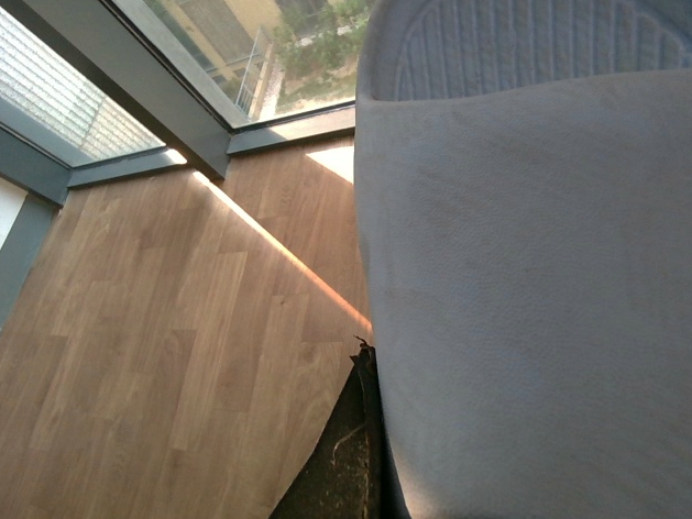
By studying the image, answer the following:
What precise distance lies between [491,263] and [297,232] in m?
0.964

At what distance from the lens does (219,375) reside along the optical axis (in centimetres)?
92.1

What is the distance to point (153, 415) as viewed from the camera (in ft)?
3.112

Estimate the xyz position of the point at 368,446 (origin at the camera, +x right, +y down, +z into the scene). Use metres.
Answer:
(0.003, 0.029, 0.067)

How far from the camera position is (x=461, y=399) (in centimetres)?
6.7

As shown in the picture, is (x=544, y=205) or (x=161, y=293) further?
(x=161, y=293)

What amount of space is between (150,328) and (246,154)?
0.543 meters

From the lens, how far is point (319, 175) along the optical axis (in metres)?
1.088

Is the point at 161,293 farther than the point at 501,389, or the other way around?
the point at 161,293

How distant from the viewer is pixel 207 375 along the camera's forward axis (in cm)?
93.4

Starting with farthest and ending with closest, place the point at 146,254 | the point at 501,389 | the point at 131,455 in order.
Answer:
the point at 146,254
the point at 131,455
the point at 501,389

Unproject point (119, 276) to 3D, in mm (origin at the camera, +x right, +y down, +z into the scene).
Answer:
(-644, 49, 1239)

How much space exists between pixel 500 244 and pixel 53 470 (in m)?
1.262

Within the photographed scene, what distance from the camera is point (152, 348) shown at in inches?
41.19

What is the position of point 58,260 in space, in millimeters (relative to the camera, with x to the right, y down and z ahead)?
(-943, 2, 1427)

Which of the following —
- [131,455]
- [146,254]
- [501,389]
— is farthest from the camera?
[146,254]

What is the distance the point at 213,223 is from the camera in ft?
3.828

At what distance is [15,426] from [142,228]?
612mm

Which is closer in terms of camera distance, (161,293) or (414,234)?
(414,234)

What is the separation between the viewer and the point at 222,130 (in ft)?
4.007

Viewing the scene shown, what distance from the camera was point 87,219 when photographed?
146.9 cm

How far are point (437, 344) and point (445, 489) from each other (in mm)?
21

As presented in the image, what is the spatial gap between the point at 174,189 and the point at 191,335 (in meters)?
0.528
